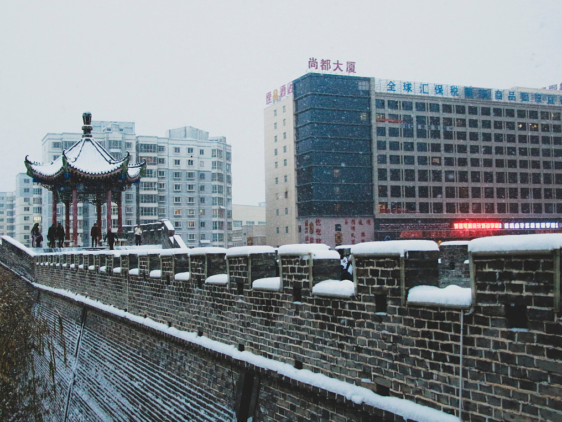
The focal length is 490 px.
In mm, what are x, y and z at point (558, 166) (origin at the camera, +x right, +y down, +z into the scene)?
(32840, -5289, 60004)

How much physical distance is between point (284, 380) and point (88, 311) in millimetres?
9566

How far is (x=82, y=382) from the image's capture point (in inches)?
507

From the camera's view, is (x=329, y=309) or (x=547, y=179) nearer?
(x=329, y=309)

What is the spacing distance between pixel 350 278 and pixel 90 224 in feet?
181

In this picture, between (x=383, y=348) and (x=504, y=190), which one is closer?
(x=383, y=348)

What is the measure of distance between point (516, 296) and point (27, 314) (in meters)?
11.3

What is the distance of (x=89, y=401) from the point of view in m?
11.9

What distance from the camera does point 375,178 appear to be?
5406cm

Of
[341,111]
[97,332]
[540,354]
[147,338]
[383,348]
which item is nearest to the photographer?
[540,354]

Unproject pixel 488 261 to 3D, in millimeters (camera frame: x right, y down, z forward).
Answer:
(1585, 384, 3847)

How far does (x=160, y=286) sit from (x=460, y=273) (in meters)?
5.42

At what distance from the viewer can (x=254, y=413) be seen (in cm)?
628

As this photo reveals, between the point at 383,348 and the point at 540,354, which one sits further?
the point at 383,348

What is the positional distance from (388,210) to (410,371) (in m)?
51.1

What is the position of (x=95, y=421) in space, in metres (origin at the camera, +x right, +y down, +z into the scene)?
(-4.37, 4.97, 11.27)

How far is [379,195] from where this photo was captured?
178ft

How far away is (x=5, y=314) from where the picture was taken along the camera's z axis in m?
10.8

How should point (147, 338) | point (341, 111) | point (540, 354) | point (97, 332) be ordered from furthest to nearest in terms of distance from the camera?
point (341, 111) > point (97, 332) > point (147, 338) > point (540, 354)

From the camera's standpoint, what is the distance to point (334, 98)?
2103 inches

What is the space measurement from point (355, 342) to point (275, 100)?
5453 cm

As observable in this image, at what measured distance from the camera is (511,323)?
3715 mm

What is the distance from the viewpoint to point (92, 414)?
11603mm
